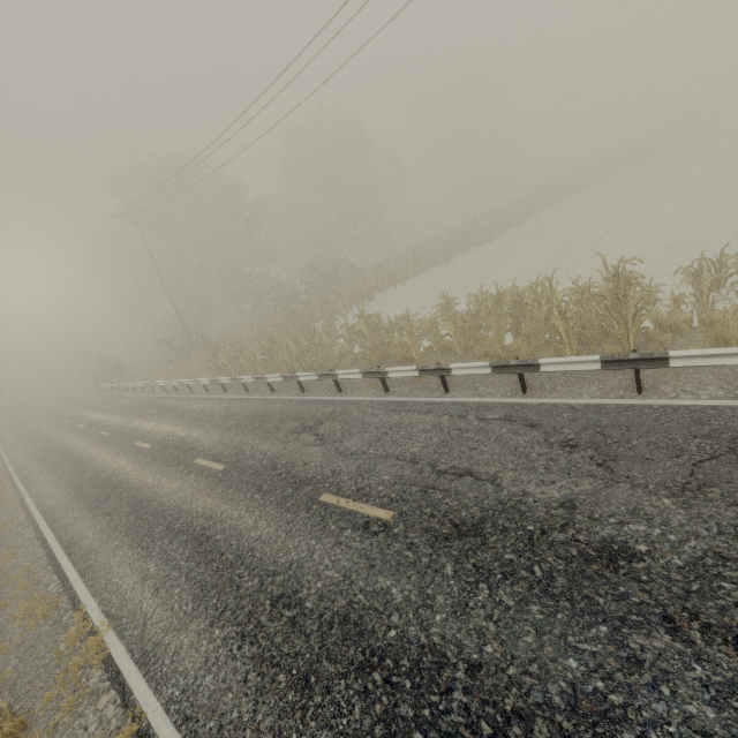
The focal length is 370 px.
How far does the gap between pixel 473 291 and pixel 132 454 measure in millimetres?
17593

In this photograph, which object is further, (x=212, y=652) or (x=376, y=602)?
(x=212, y=652)

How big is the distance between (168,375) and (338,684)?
27.4 meters

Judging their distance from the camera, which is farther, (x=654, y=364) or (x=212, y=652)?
(x=654, y=364)

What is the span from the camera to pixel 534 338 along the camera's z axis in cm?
1004

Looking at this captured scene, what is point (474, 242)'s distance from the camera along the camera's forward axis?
29.0 m

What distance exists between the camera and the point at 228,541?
23.4 ft

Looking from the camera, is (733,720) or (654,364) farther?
(654,364)

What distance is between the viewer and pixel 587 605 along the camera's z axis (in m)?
3.87

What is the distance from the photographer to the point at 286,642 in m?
4.84

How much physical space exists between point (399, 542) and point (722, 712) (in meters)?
3.51

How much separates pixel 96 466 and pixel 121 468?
2.32 meters

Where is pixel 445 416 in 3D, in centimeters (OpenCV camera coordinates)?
(171, 107, 823)

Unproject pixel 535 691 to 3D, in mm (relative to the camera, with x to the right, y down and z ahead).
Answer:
(1548, 2994, 3428)

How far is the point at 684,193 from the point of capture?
68.8 ft

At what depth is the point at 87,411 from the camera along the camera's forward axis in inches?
1040

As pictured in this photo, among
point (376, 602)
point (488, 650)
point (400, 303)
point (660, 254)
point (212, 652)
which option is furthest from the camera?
point (400, 303)

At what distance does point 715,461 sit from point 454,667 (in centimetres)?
420

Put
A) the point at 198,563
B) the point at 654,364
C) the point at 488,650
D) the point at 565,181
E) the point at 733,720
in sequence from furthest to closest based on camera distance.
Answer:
the point at 565,181
the point at 198,563
the point at 654,364
the point at 488,650
the point at 733,720

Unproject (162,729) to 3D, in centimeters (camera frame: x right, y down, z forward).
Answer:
(-254, 443, 454)

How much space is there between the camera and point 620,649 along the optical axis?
11.3 feet

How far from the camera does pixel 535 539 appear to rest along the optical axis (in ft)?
15.6
